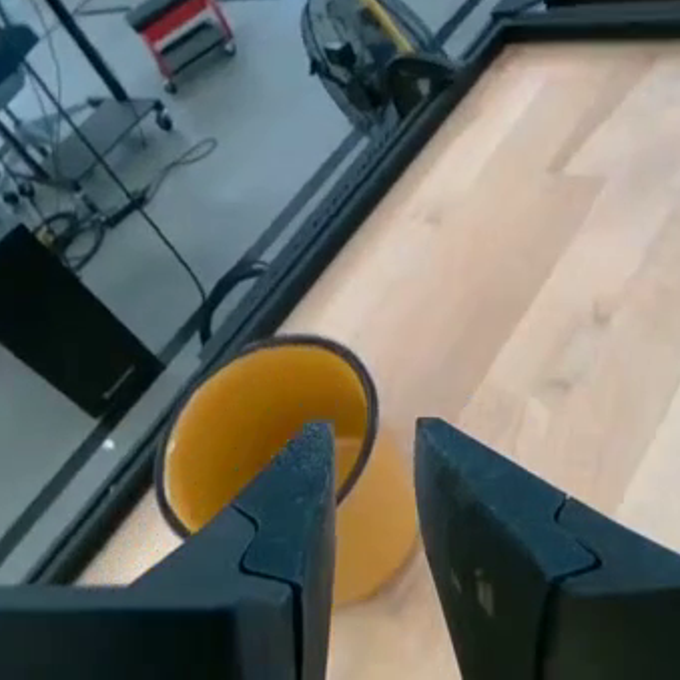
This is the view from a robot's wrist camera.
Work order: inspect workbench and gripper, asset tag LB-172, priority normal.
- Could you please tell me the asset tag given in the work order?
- Asset tag LB-172
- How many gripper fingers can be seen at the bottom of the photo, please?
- There are two gripper fingers.
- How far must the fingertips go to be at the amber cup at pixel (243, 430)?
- 23.8 cm
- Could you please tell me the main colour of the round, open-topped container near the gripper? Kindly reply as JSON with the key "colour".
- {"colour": "yellow-orange"}
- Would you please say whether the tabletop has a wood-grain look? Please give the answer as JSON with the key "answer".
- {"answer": "yes"}
